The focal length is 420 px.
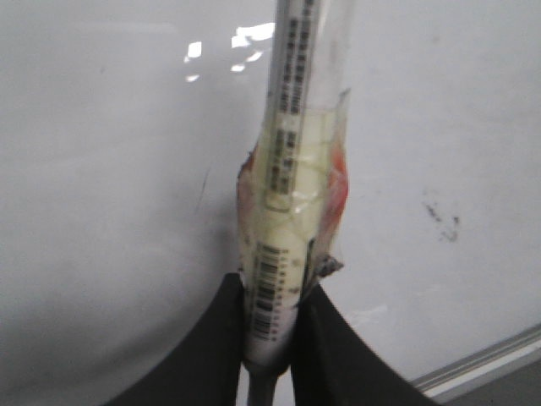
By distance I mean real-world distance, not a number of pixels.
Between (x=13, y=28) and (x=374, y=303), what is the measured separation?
0.541 feet

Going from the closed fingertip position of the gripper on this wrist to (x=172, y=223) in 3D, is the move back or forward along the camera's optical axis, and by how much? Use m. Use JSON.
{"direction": "forward", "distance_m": 0.030}

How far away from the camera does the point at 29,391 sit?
0.15 meters

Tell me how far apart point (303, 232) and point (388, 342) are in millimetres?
129

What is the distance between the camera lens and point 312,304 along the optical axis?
95mm

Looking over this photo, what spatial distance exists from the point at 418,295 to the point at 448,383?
0.177 feet

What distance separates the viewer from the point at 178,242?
0.15 meters

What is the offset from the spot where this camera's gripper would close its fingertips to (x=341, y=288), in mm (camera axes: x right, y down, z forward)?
(30, 10, 60)

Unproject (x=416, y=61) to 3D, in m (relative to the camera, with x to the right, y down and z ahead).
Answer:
(0.054, -0.046, 0.155)

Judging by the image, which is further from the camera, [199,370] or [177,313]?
[177,313]

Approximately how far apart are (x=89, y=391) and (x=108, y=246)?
0.194 feet

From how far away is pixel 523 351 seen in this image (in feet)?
0.71

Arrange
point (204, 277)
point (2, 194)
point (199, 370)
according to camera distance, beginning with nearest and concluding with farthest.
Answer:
point (199, 370) < point (2, 194) < point (204, 277)

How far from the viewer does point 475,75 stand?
16.4 centimetres

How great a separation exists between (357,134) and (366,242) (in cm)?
4.6

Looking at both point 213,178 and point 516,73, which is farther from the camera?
point 516,73

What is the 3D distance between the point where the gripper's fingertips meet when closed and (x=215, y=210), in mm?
45

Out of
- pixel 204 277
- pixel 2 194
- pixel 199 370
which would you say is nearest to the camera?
pixel 199 370

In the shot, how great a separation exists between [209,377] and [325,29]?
0.06 metres

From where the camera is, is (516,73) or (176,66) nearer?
(176,66)

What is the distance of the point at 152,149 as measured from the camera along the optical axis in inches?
5.37

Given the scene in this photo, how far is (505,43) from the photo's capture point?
0.537 feet

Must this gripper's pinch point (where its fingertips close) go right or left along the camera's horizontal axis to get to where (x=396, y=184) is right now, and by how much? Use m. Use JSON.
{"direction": "right", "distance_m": 0.051}

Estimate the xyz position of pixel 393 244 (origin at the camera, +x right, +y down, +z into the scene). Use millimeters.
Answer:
(52, 24, 177)

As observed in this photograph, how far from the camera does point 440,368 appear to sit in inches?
8.17

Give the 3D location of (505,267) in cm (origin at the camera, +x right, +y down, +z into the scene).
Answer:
(11.1, 3.9, 20.0)

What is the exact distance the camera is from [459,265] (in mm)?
191
